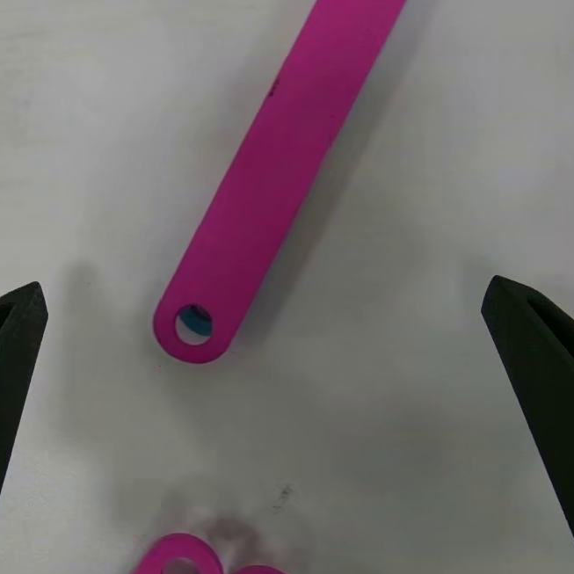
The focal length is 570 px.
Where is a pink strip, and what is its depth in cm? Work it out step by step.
Location: (324, 71)
Opposite edges: (237, 152), (309, 188)
Apparent size = √((309 - 237)² + (188 - 152)²) = 80 px
Physical size ≈ 1.9 cm
Depth = focal length · physical size / apparent size = 570 · 1.9 / 80 = 13.5 cm
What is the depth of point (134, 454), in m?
0.148
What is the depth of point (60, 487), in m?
0.148
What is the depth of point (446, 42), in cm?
15.2
